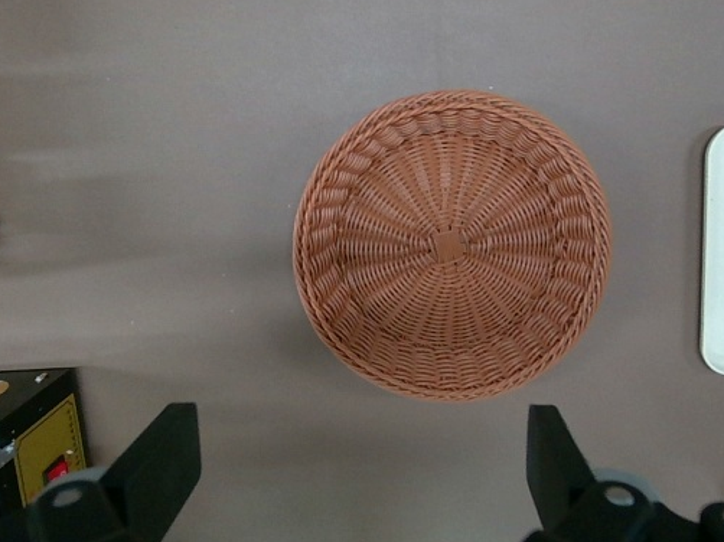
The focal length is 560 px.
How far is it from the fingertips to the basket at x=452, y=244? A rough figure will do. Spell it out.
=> four hundred two millimetres
